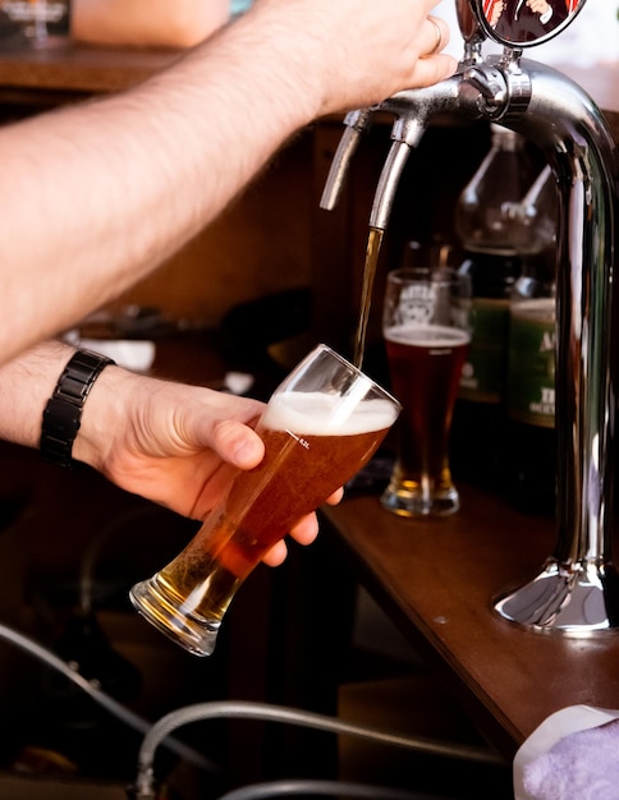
Input: camera distance: the bottle label at pixel (532, 363) less than the beer tap spout at pixel (344, 156)?
Output: Nope
Input: distance from camera to the black wristwatch in centimeters?
Output: 134
Input: Guess how far the point at (490, 487) is from the lens. In centimeters, please.
Output: 154
Input: how far away is the point at (473, 594) from the camera in this shot
In centimeters, please.
Output: 132
Input: What's the depth of the point at (523, 547) in this frame in centimeters?
Output: 140
Input: Where along the depth axis is the point at (581, 151), counting from the camera in centimeters?
Output: 119
